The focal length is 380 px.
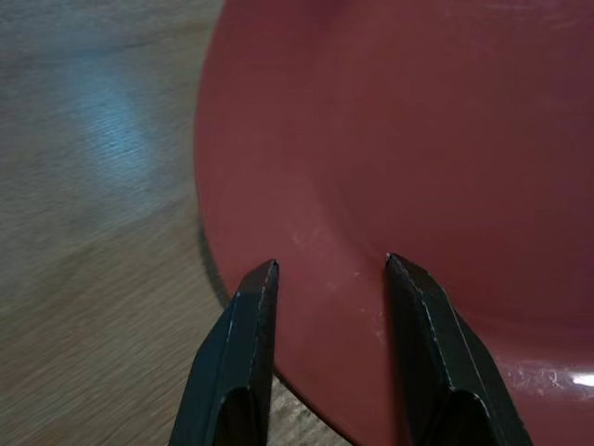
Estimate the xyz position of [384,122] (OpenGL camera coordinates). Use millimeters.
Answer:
(26, 32, -119)

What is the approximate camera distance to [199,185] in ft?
0.387

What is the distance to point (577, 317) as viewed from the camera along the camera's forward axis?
10.1cm

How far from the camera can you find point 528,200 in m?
0.106

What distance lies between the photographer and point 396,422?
93 mm

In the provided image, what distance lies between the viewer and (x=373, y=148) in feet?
0.391

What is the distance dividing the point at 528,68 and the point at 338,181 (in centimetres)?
6.4

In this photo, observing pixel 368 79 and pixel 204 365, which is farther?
pixel 368 79

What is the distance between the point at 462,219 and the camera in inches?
4.29

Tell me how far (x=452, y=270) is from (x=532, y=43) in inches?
2.79

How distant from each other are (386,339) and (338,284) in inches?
0.79

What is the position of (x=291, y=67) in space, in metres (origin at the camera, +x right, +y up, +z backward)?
(-0.003, 0.052, -0.126)

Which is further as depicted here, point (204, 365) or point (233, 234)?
point (233, 234)

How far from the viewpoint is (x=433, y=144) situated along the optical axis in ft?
0.372

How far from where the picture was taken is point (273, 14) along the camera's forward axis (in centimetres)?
12.5

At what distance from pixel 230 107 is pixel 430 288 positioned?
0.084 metres

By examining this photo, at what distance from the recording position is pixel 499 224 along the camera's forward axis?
0.106 meters

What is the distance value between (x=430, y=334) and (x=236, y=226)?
6.4cm

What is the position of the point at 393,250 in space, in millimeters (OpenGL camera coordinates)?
(27, -8, -112)

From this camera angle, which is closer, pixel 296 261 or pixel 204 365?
pixel 204 365
